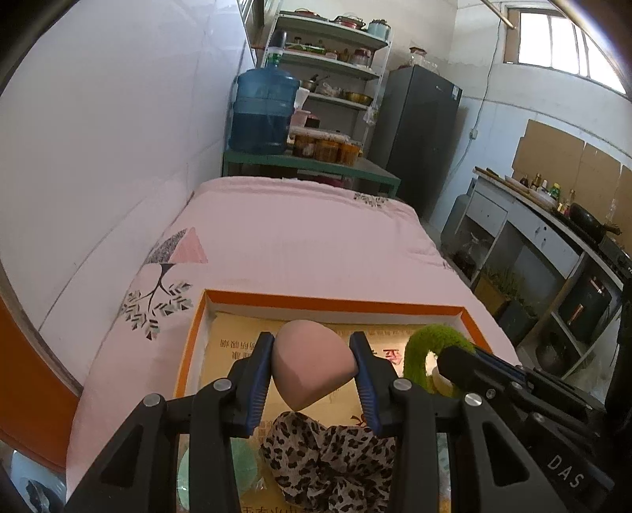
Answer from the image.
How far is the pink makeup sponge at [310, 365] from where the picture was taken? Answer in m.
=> It's roughly 0.093 m from the lens.
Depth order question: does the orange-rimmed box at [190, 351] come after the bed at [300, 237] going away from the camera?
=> no
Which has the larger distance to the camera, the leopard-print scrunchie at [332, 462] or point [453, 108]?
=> point [453, 108]
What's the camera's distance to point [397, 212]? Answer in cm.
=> Maybe 55.6 cm.
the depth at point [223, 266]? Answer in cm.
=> 28.4 cm or so.
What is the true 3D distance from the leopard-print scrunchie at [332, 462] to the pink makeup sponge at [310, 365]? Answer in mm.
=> I'd say 77 mm.
